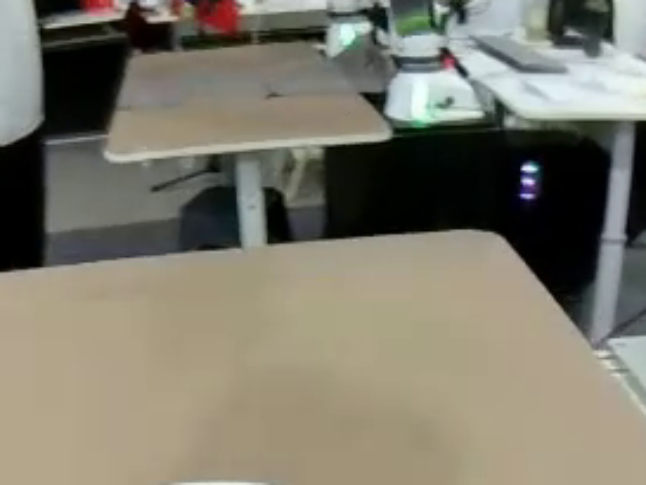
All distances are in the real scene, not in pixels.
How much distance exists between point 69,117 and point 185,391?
422.3cm

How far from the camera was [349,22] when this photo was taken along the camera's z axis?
254.4 cm

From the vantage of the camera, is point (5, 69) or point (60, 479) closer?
point (60, 479)

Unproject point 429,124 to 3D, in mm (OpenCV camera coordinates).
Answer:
(229, -255, 1819)

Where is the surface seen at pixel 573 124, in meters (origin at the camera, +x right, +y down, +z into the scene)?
(0.562, -0.272, 1.862)

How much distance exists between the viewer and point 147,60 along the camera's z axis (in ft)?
8.379

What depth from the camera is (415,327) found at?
0.747 meters

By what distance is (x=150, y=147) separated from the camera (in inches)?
67.93

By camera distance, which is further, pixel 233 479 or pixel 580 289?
pixel 580 289

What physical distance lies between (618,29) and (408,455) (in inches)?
176.08

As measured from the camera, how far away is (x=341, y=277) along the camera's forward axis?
0.845 meters

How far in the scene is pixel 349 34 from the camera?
8.180ft

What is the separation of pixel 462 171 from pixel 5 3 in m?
1.074

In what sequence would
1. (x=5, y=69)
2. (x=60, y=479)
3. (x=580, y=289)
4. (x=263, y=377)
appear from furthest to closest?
(x=580, y=289), (x=5, y=69), (x=263, y=377), (x=60, y=479)

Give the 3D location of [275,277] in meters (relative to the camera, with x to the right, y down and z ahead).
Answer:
(-0.047, 0.035, 0.852)

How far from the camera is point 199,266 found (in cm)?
88.6

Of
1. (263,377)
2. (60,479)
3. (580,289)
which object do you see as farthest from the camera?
(580,289)

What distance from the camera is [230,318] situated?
2.554ft

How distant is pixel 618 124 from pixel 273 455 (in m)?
1.577

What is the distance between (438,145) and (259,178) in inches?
16.09

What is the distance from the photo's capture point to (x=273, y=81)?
7.134 feet

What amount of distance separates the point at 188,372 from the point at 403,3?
343mm

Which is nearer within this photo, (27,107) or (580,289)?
(27,107)
